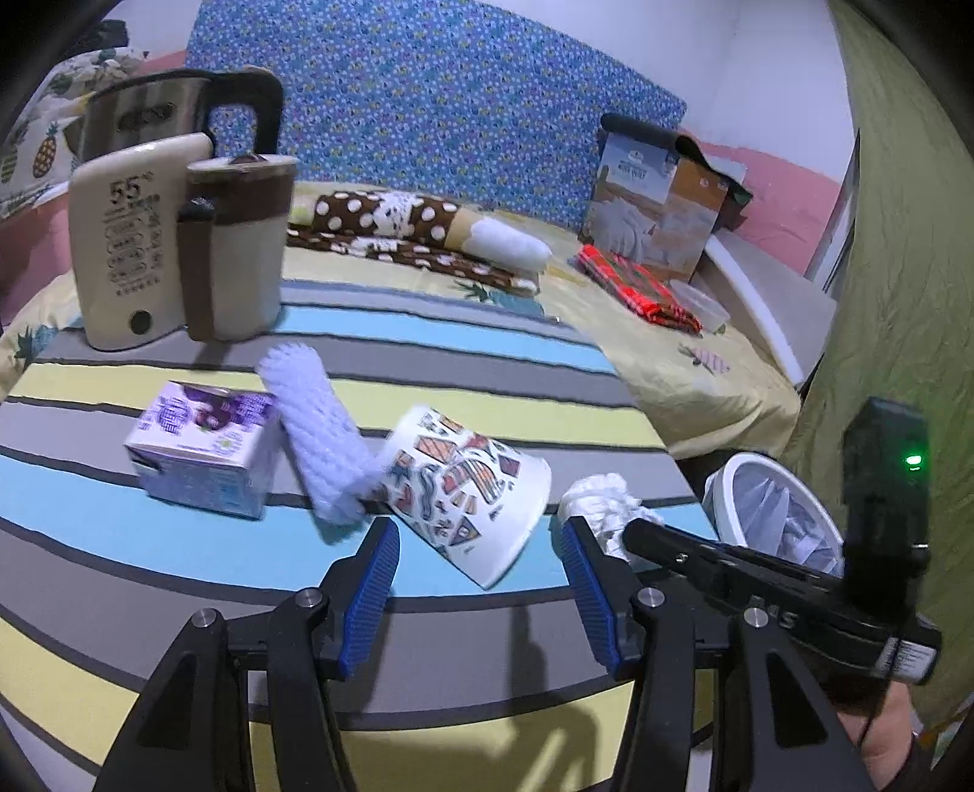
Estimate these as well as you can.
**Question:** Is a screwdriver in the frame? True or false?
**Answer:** False.

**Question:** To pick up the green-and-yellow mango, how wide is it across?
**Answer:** I don't see a green-and-yellow mango.

